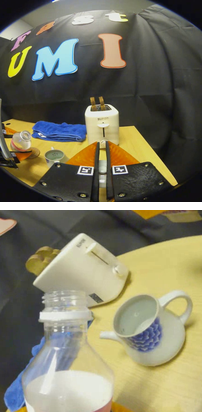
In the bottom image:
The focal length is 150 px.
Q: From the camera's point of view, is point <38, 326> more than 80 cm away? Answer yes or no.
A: no
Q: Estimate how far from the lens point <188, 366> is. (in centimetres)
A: 15.2 cm
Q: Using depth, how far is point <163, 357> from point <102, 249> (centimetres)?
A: 27.6 cm
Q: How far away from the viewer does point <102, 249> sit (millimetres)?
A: 316 mm
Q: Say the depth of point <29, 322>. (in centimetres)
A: 42.4 cm
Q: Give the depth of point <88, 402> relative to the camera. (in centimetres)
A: 6.9 cm
